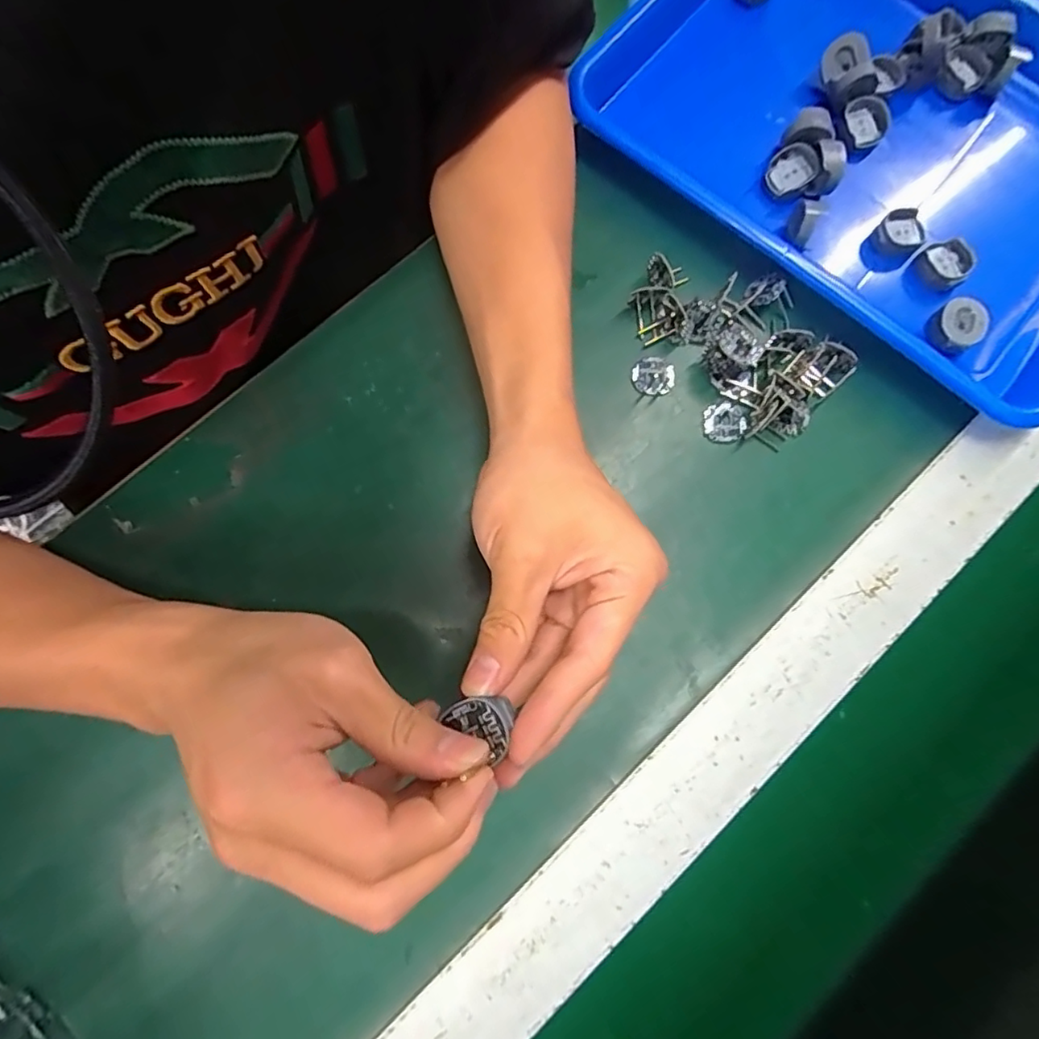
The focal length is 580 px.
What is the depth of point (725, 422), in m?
0.329
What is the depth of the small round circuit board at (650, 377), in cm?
33.3
